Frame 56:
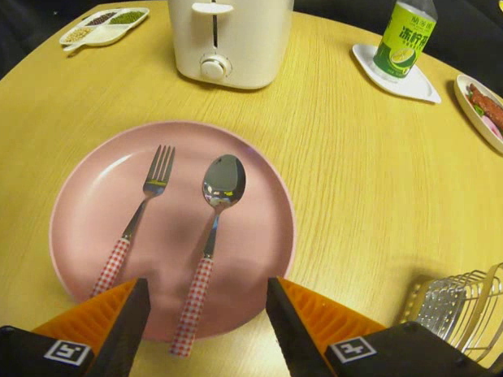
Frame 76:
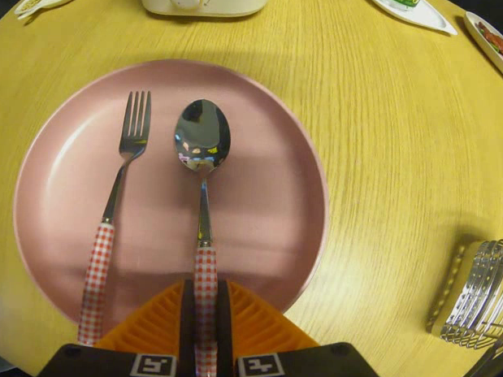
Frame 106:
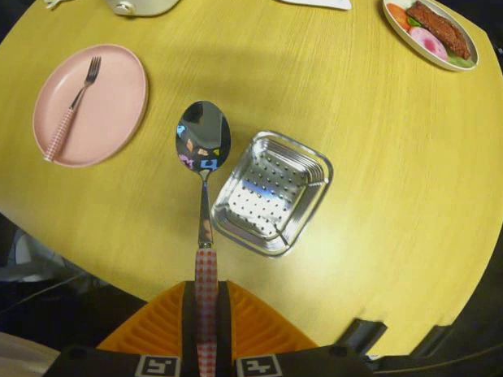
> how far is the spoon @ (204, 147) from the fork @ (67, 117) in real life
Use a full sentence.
The distance of the fork @ (67, 117) from the spoon @ (204, 147) is about 27.0 centimeters.
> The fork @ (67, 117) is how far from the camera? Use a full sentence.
The depth of the fork @ (67, 117) is 30.4 centimeters.
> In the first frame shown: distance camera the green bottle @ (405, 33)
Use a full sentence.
The green bottle @ (405, 33) lies at roughly 25.2 centimeters from the camera.
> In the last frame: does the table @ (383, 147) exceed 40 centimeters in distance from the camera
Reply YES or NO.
NO
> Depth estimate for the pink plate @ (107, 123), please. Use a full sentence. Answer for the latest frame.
The distance from the camera to the pink plate @ (107, 123) comes out to 31.4 centimeters.
